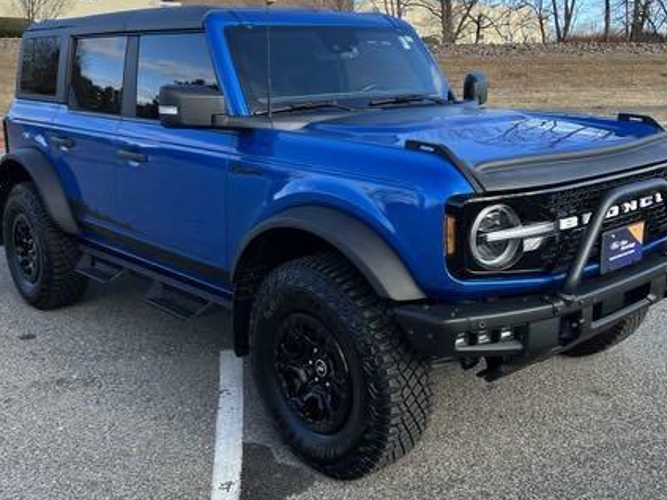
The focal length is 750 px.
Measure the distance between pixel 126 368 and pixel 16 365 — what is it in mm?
599

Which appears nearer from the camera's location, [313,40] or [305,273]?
[305,273]

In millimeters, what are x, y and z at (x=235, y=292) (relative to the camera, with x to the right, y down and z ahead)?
(-434, 187, 3360)

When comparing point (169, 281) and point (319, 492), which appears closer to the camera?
point (319, 492)

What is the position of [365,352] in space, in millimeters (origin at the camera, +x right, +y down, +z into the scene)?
(115, 369, 2740)

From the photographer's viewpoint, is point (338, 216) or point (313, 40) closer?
point (338, 216)

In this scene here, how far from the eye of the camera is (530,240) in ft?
8.89

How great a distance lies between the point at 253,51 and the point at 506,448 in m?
2.13

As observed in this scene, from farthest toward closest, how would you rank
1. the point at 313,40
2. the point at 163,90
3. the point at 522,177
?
the point at 313,40 → the point at 163,90 → the point at 522,177

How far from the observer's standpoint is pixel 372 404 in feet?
9.14

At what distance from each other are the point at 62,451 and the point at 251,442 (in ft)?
2.56

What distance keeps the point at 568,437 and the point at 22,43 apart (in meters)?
4.40

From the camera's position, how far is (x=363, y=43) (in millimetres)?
3984

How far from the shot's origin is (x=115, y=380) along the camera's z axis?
387 cm

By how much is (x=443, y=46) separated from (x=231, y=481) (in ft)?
83.9

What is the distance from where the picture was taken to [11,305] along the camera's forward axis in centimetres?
504

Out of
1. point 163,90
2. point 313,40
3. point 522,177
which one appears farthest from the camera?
point 313,40

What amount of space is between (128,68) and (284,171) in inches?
58.7

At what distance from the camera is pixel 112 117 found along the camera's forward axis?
4144mm

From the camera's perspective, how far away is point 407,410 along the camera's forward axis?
2.79m

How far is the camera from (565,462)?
3.08 m

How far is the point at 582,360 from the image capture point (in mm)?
4045

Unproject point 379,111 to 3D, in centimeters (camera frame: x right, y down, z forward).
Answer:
(22, -68, 362)
